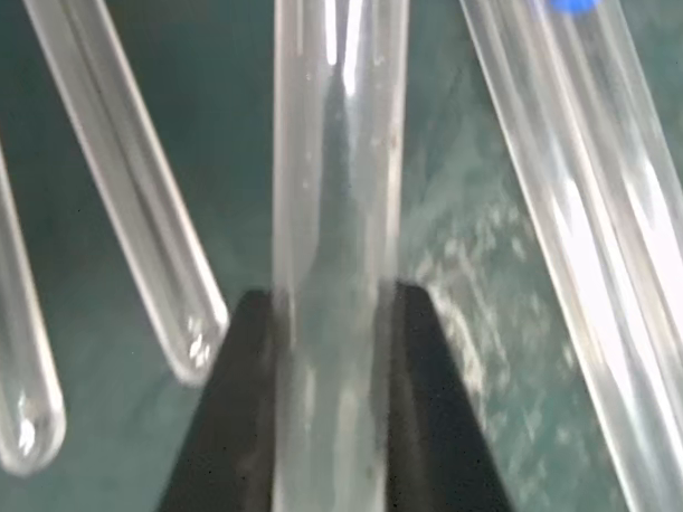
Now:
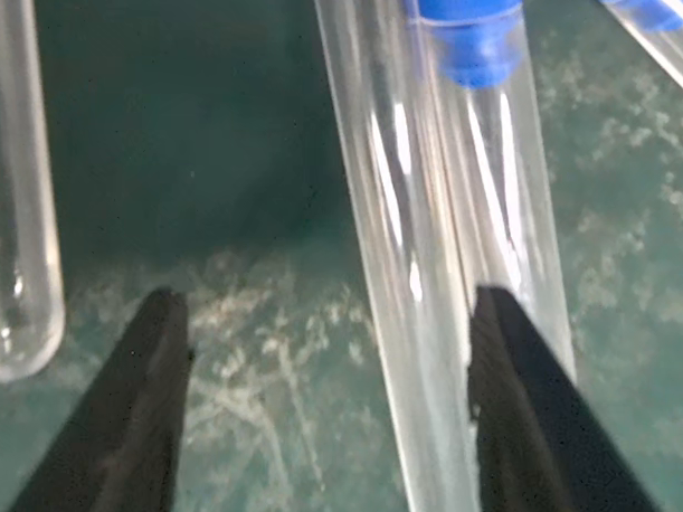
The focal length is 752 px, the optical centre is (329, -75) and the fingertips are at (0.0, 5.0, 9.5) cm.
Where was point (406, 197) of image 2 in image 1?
[537, 109]
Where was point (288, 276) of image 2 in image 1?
[458, 189]
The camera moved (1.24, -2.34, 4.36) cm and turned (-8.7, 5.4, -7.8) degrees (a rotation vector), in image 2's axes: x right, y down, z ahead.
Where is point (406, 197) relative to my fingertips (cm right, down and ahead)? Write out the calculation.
In image 1: (537, 109)
Lens distortion: small
Without the rotation = (537, 109) rotated by (8.7, -5.4, 7.8) degrees = (440, 10)
Parallax in y = 10 − 197 = -187 px
Pixels from centre = 10 − (-75) = 85 px
Depth = (focal length × move down − pixels from centre × move ahead) / parallax = (752 × (-2.34) − 85 × 4.36) / (-187) = (-1759.68 − 370.6) / (-187) = -2130.28 / (-187) = 11.4 cm
Right of the camera ≈ 1.2 cm
Down from the camera ≈ 3.9 cm
Offset = (right, down, depth) − fingertips = (1.2, 3.9, 11.4) − (0.0, 5.0, 9.5) = (1.2, -1.1, 1.9) cm
Would the fingertips close on that exact spot? no
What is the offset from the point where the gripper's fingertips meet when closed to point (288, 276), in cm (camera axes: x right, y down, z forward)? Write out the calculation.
In image 1: (458, 189)
Lens distortion: small
Without the rotation = (458, 189) rotated by (8.7, -5.4, 7.8) degrees = (355, 74)
Parallax in y = 74 − 276 = -202 px
Pixels from centre = 74 − (-75) = 149 px
Depth = (focal length × move down − pixels from centre × move ahead) / parallax = (752 × (-2.34) − 149 × 4.36) / (-202) = (-1759.68 − 649.64) / (-202) = -2409.32 / (-202) = 11.9 cm
Right of the camera ≈ -0.7 cm
Down from the camera ≈ 5.2 cm
Offset = (right, down, depth) − fingertips = (-0.7, 5.2, 11.9) − (0.0, 5.0, 9.5) = (-0.7, 0.2, 2.4) cm
Would the fingertips close on that exact spot? no
